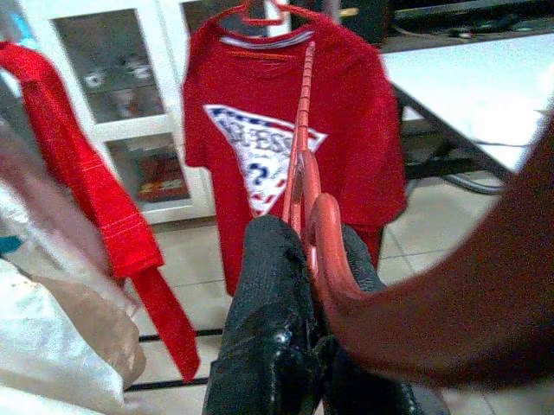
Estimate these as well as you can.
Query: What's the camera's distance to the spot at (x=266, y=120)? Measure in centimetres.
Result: 56.1
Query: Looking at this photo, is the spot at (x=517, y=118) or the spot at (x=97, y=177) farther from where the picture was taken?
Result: spot at (x=97, y=177)
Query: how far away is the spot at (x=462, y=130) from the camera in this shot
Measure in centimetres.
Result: 38.1
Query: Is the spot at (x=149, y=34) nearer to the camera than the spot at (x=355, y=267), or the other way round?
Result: spot at (x=355, y=267)
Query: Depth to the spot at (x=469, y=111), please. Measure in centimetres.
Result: 41.1
